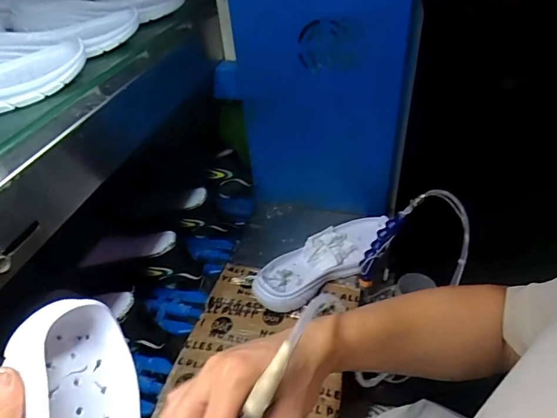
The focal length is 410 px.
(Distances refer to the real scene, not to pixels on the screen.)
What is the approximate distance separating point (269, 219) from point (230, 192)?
0.16m

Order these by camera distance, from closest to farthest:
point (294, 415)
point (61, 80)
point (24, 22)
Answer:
point (294, 415), point (61, 80), point (24, 22)

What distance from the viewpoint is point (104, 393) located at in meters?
0.32

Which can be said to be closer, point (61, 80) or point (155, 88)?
point (61, 80)

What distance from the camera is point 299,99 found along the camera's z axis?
81.6 cm

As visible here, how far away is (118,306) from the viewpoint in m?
0.63

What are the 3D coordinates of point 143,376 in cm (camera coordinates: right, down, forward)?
(-20.9, 26.0, 64.0)

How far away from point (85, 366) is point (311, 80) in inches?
23.44

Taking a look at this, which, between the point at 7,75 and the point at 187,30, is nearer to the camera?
the point at 7,75

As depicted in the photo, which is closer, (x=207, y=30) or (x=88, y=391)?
(x=88, y=391)

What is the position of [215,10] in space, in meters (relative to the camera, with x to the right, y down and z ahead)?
(-0.112, -0.355, 0.738)

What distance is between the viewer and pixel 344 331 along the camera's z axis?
34.3 cm

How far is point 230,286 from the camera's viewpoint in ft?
2.42

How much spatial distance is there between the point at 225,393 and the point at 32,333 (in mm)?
153

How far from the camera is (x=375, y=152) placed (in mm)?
1016

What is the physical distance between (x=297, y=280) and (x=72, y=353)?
43.3cm

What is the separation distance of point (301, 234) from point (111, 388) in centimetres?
54.9

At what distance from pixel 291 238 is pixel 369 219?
0.16 m

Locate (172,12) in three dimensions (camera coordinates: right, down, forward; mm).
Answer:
(-186, -345, 723)

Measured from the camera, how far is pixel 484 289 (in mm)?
405

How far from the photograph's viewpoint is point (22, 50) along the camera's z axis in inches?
22.57

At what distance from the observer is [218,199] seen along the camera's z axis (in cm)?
100.2

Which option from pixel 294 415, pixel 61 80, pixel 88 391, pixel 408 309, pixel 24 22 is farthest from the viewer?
pixel 24 22
